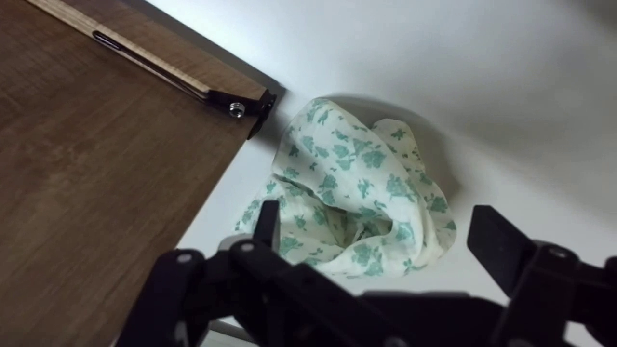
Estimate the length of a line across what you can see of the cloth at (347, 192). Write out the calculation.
Actual size ≈ 16.0 cm
Endpoints: (275, 155), (449, 246)
Size in pixels = √((449 - 275)² + (246 - 155)²) = 196 px
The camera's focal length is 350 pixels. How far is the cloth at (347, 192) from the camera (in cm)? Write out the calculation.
Distance from the camera = focal length · actual size / size in pixels = 350 · 16.0 / 196 = 28.6 cm
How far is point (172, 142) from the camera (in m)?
0.230
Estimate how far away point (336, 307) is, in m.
0.082
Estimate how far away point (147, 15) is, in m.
0.281
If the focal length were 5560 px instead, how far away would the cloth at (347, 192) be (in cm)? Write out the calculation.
Distance from the camera = focal length · actual size / size in pixels = 5560 · 16.0 / 196 = 453.9 cm
